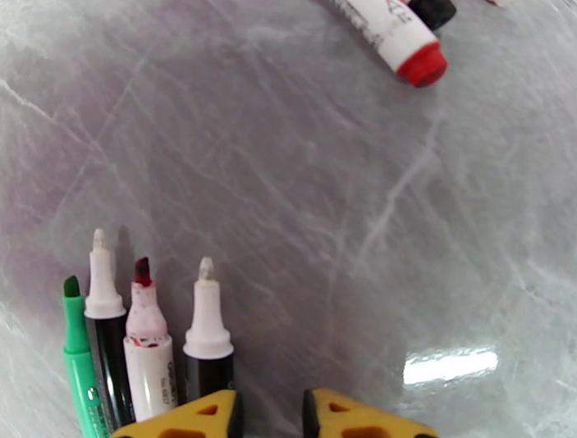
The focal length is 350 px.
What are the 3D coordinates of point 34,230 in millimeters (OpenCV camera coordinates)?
(-99, 4, 107)

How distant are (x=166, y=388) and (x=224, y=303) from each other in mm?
33

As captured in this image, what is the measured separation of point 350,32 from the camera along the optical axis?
0.091 m

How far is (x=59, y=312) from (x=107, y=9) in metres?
0.121

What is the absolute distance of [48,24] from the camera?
103mm

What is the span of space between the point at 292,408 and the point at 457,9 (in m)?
0.143

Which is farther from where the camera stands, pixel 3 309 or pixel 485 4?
pixel 3 309

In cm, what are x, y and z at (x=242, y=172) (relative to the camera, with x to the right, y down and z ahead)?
(-1.3, -1.3, 9.7)

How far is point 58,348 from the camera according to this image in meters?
0.108

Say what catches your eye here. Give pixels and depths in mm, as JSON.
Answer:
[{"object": "grey marble table", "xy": [349, 204], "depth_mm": 94}]

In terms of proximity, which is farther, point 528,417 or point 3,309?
point 3,309

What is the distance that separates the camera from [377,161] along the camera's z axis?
0.092 meters

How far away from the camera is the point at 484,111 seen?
0.088 m

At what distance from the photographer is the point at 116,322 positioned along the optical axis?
3.66 inches

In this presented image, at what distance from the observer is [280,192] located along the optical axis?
0.314 ft

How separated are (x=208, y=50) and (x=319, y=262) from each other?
0.240 feet

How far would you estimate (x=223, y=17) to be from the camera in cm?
9.5
